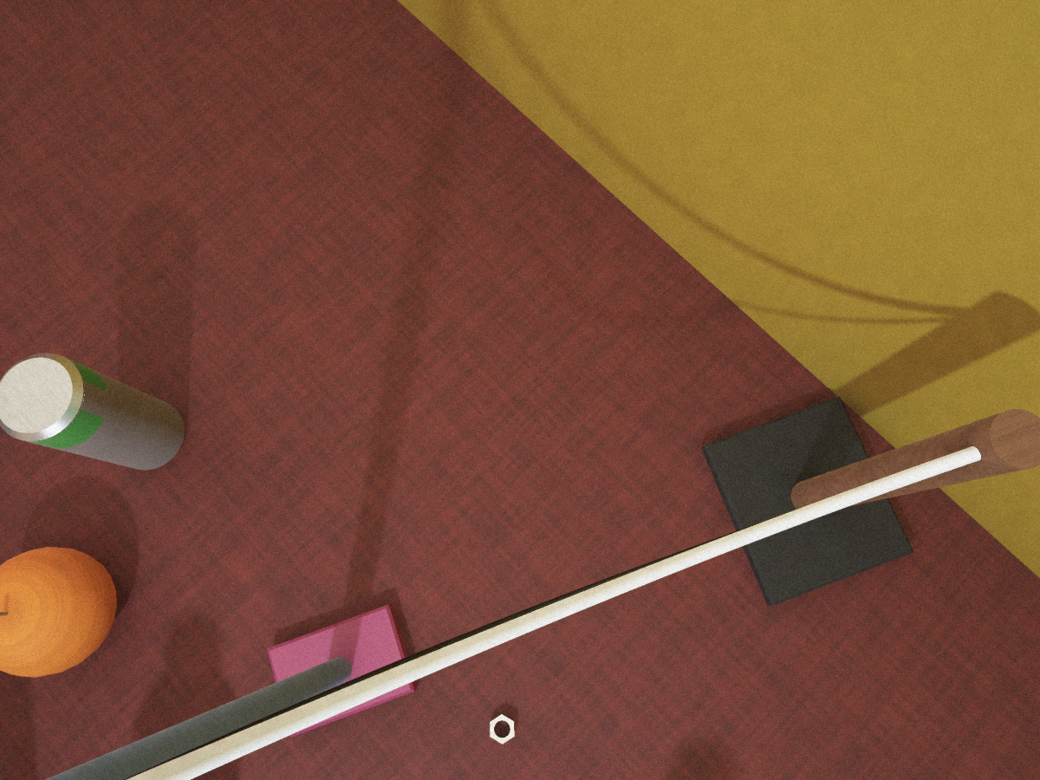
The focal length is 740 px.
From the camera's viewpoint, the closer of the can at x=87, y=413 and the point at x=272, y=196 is the can at x=87, y=413.
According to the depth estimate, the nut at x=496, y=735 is 19.5 inches from the camera.
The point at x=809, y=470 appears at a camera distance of 20.6 inches.
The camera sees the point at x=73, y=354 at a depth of 22.7 inches.
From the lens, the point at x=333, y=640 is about 19.9 inches away.
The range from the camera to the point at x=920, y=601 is 20.3 inches.
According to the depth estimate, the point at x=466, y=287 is 22.8 inches from the camera.
